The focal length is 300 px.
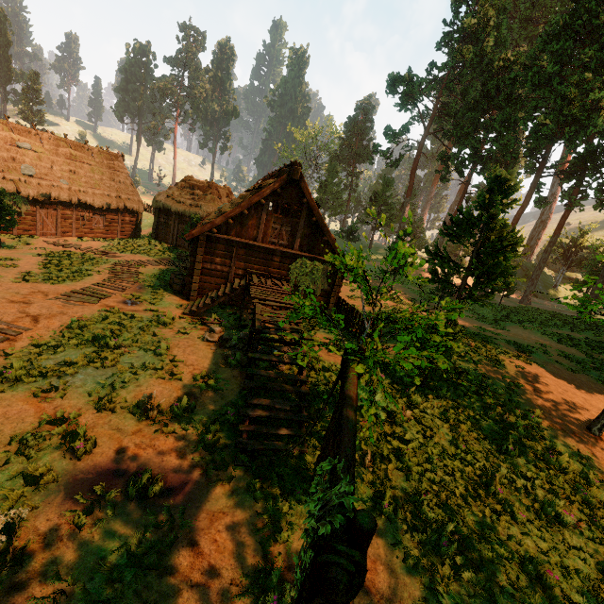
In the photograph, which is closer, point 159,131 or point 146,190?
point 159,131

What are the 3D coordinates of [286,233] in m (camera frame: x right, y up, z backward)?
(-0.85, 3.75, -16.55)

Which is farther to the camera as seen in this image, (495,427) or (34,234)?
(34,234)

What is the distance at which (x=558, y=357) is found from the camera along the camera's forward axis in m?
18.1

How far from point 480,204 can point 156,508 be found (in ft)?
54.7

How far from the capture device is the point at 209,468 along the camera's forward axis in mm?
6559

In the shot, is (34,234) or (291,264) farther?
(34,234)

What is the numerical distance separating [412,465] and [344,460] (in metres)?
5.67

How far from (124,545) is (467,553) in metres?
6.24

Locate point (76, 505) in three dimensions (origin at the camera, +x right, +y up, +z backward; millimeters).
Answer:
(-3965, -3583, -5320)

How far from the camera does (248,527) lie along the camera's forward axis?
5656 mm

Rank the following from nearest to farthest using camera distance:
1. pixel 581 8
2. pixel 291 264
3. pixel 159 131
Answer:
pixel 291 264, pixel 581 8, pixel 159 131

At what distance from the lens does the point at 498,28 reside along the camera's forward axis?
1307 inches

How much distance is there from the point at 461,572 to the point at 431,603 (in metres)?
0.97

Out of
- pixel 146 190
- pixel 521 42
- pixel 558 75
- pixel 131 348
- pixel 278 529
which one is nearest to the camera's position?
pixel 278 529

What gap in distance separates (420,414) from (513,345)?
1257 cm

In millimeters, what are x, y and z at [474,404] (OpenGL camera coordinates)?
(6412, -3812, -11242)

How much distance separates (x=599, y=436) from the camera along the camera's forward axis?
1109 cm

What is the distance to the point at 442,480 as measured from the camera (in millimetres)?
7383

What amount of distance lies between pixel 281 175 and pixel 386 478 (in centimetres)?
1383

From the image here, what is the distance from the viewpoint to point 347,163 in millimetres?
58156

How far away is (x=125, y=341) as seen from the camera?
10344 mm

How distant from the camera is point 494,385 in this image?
12516mm
